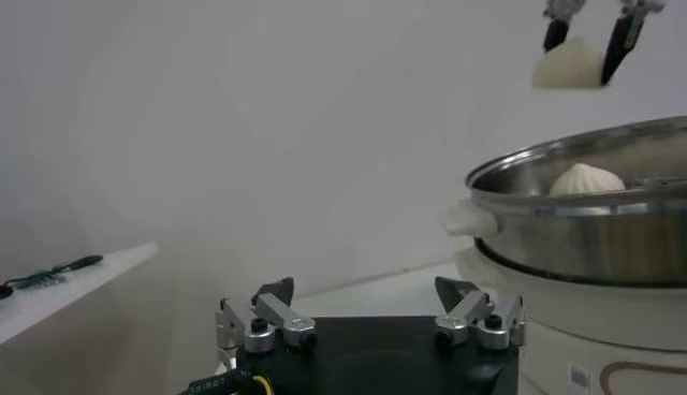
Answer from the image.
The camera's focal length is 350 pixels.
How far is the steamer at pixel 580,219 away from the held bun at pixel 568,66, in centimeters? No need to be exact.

approx. 20 cm

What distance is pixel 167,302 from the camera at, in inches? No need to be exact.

approx. 30 in

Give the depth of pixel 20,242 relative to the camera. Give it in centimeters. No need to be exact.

approx. 74 cm

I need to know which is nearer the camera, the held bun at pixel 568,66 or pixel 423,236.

the held bun at pixel 568,66

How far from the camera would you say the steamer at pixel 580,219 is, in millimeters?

approx. 256 mm

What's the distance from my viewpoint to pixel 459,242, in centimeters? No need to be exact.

approx. 72 cm

